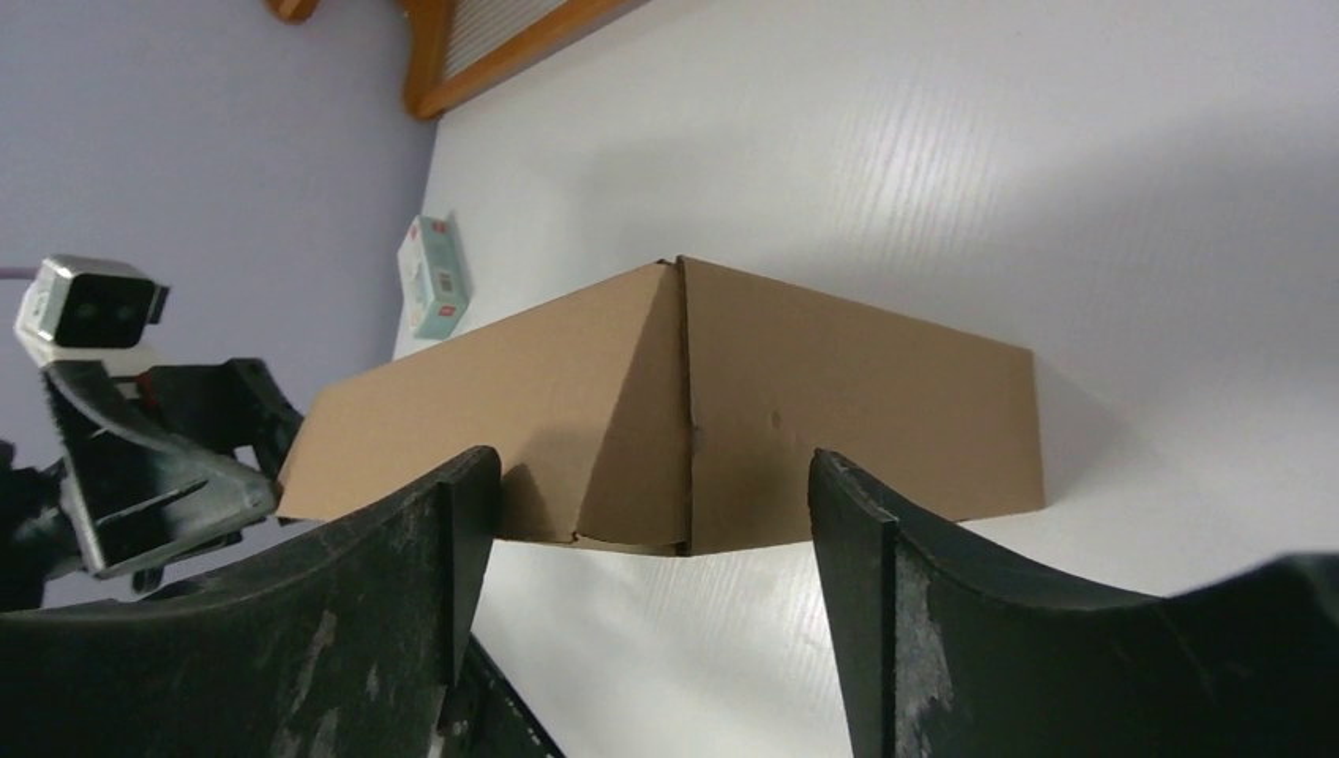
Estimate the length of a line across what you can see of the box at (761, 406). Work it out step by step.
Physical span ≈ 30.7 cm
Edges: (313, 406), (1036, 406)
Span in pixels = 1036 - 313 = 723 px
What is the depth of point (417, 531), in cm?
10.0
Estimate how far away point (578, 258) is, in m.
0.500
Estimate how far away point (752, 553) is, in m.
0.356
